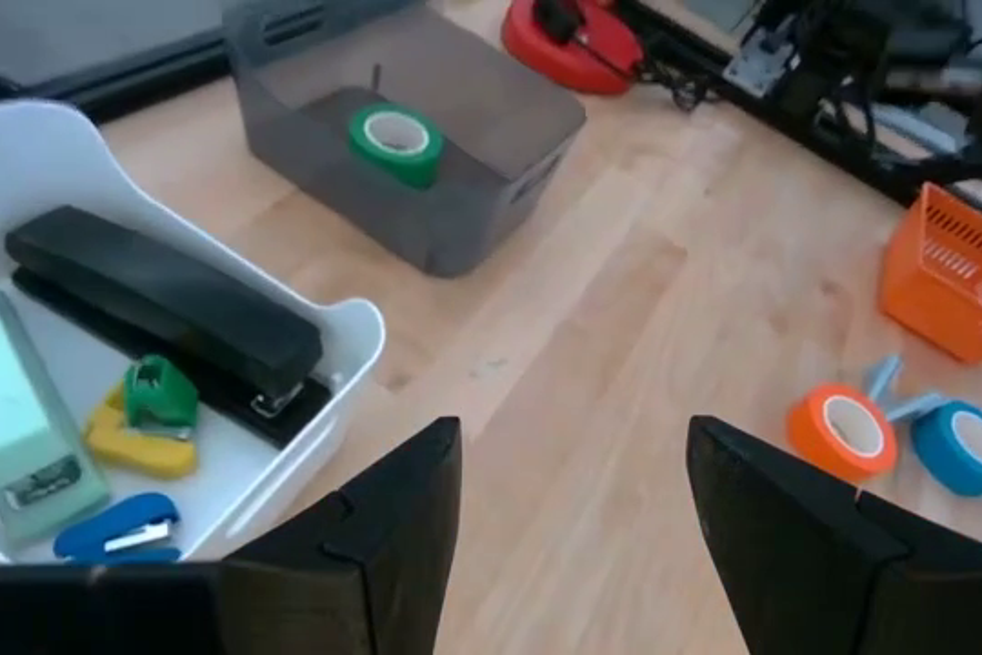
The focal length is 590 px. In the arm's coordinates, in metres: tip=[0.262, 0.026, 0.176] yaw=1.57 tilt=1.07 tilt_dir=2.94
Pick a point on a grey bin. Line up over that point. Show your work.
Grey bin: pixel (459, 226)
Spot straight below the gripper: (397, 645)
Offset right in the picture ~ 0.000 m
Offset up in the picture ~ 0.204 m
Picture right, in the arm's axes = (cos(yaw), sin(yaw)) = (cos(1.57), sin(1.57)) = (0.001, 1.000)
Picture up, in the arm's axes = (-sin(yaw), cos(yaw)) = (-1.000, 0.001)
Move = offset right * picture right + offset up * picture up = 0.000 * (0.001, 1.000) + 0.204 * (-1.000, 0.001) = (-0.204, 0.000) m
New position = tip + move = (0.262, 0.026) + (-0.204, 0.000) = (0.058, 0.026) m
Length of the move = sqrt((-0.204)**2 + 0.000**2) = 0.204 m
Already lined up (within 0.02 m)? 0.204 >= 0.02, so no
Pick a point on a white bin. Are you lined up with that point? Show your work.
White bin: pixel (322, 346)
Spot straight below the gripper: (397, 645)
Offset right in the picture ~ -0.055 m
Offset up in the picture ~ 0.104 m
Picture right, in the arm's axes = (cos(yaw), sin(yaw)) = (cos(1.57), sin(1.57)) = (0.001, 1.000)
Picture up, in the arm's axes = (-sin(yaw), cos(yaw)) = (-1.000, 0.001)
Move = offset right * picture right + offset up * picture up = -0.055 * (0.001, 1.000) + 0.104 * (-1.000, 0.001) = (-0.104, -0.055) m
New position = tip + move = (0.262, 0.026) + (-0.104, -0.055) = (0.158, -0.029) m
Length of the move = sqrt((-0.104)**2 + (-0.055)**2) = 0.118 m
Lined up (within 0.02 m)? 0.118 >= 0.02, so no
